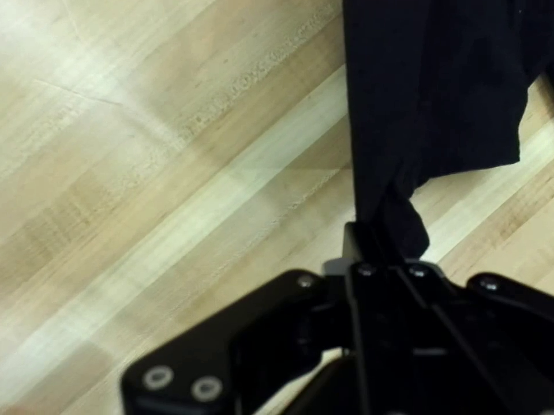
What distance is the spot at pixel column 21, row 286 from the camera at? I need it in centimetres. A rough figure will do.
27
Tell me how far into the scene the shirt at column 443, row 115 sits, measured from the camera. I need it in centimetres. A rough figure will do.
27
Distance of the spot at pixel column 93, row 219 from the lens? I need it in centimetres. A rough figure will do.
26
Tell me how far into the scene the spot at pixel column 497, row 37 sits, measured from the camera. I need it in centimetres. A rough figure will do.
26
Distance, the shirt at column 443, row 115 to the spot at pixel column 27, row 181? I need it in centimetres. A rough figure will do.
26
